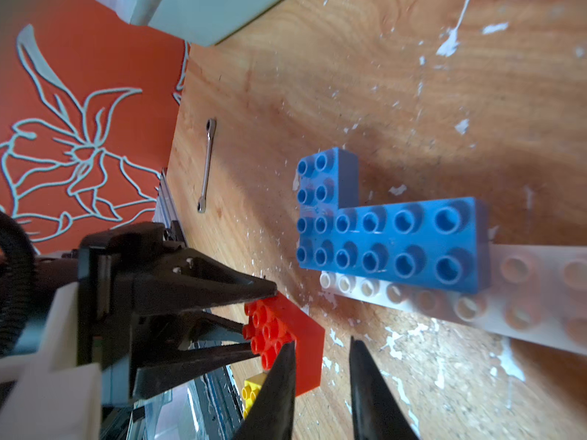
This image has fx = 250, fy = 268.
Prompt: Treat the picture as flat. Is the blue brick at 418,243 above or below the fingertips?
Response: In the picture, the blue brick at 418,243 is above the fingertips.

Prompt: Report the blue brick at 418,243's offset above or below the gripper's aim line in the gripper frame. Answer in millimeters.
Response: Move the gripper 36mm up.

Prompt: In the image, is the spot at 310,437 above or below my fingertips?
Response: In the image, the spot at 310,437 is below the fingertips.

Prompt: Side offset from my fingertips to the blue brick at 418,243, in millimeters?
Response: It's 37mm right.

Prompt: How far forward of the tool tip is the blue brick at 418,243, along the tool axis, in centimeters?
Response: The blue brick at 418,243 is 2.0cm ahead.

